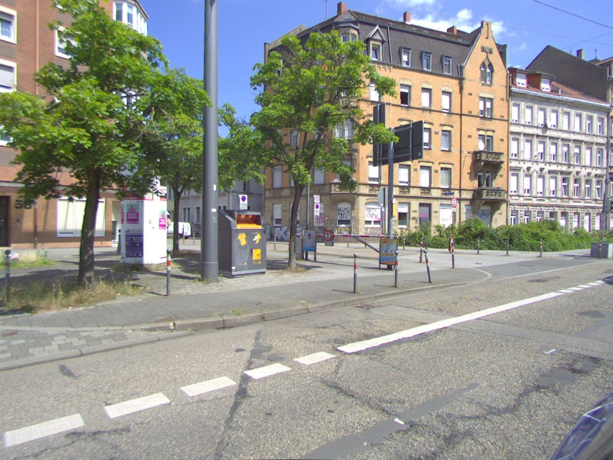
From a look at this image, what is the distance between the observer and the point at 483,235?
25.9 metres

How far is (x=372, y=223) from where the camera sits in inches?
1296

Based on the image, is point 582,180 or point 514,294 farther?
point 582,180

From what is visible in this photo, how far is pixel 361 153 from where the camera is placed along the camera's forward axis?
32.0 metres

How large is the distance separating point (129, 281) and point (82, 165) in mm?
3581

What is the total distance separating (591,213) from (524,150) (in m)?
12.1

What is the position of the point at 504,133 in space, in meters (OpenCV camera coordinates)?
(19.37, -9.10, 38.07)

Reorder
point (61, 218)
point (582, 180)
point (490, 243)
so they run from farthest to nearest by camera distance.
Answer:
1. point (582, 180)
2. point (490, 243)
3. point (61, 218)

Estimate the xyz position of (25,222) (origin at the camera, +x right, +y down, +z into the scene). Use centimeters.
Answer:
(-1549, -41, 2027)

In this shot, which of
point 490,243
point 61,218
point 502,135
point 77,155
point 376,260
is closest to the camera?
point 77,155

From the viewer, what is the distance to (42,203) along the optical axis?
820 inches

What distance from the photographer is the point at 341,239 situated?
32.3 meters

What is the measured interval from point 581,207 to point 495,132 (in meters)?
14.0

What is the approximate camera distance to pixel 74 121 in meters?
6.16

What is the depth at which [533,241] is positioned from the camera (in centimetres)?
2413

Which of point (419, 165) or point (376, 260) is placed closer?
point (376, 260)

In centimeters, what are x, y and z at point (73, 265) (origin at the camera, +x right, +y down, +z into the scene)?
(-784, 115, 1247)

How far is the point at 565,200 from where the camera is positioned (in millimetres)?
41523

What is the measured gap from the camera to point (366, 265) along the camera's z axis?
14.3 meters

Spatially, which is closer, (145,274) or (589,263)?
(145,274)

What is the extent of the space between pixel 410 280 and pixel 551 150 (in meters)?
38.6

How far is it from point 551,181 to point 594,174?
21.4ft

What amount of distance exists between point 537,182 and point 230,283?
132ft
